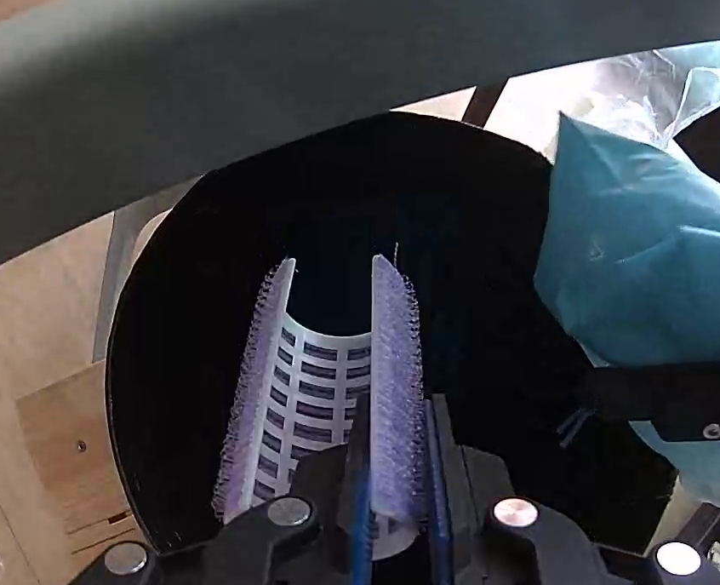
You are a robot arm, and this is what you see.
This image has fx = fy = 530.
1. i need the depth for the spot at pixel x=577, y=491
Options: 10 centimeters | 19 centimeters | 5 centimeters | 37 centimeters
19 centimeters
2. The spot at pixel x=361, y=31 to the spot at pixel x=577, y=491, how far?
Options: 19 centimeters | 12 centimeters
19 centimeters
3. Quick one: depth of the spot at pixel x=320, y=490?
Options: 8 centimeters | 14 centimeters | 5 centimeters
8 centimeters
